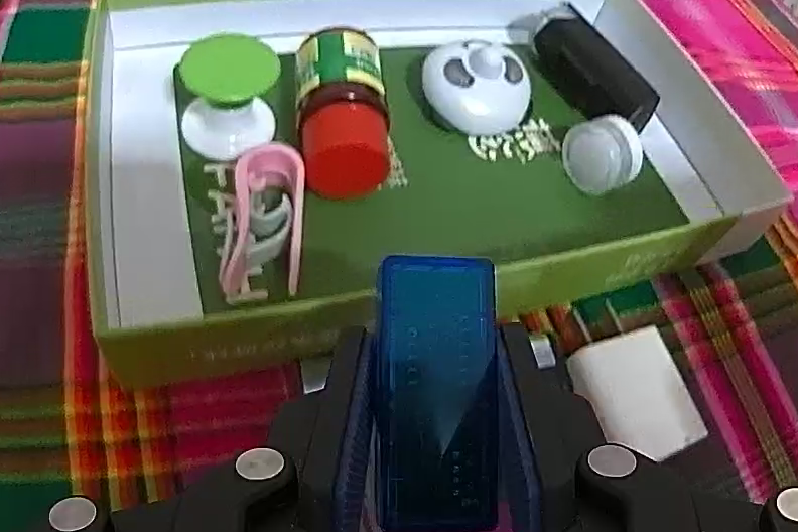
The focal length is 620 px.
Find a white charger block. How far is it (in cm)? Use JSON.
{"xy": [630, 396], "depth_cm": 16.1}
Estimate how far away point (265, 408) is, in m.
0.155
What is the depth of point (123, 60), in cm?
22.3
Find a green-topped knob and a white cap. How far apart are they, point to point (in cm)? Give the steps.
Green-topped knob: at (227, 94), depth ≈ 18.4 cm
White cap: at (602, 154), depth ≈ 22.0 cm
Offset across the image ≈ 12.7 cm
Depth offset = 22.0 - 18.4 = 3.6 cm
Distance = √(offset across the image² + depth offset²) = √(12.7² + 3.6²) = 13.2 cm
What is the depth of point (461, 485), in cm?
10.0
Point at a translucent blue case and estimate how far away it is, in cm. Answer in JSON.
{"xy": [435, 406], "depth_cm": 10.3}
